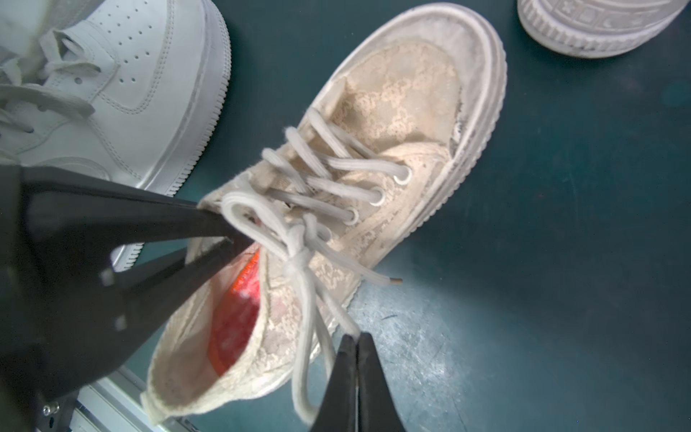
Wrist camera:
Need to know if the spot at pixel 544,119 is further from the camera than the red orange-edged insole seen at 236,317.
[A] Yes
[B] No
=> A
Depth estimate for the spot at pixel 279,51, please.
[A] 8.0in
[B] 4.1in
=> A
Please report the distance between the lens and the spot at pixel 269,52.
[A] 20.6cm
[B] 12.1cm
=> A
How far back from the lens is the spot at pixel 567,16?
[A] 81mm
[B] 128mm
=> B
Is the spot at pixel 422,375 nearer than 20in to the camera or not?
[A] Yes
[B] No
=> A
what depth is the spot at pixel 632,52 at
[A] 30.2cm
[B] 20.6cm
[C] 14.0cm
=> C
